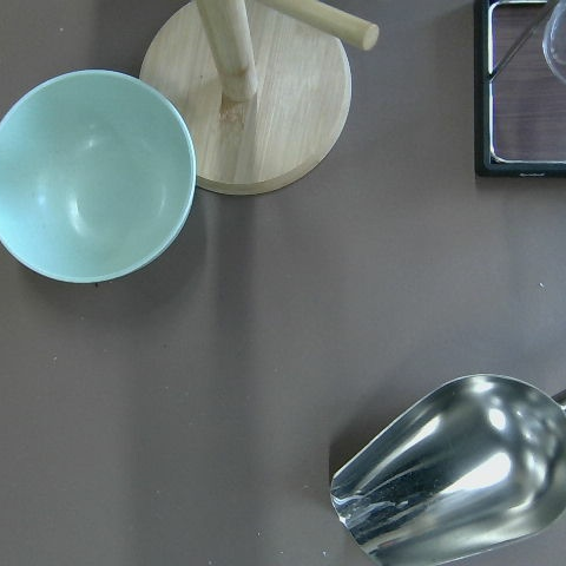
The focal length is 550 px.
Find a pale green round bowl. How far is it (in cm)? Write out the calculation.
Location: (91, 173)
Edges: (89, 70), (89, 282)
Size in pixels = 282 - 70 = 212 px
True size ~ 13.3 cm
Distance = focal length * true size / size in pixels = 550 * 13.3 / 212 = 34.5 cm
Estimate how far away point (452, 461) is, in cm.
33.1
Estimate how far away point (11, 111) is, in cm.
34.3
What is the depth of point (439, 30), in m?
0.383
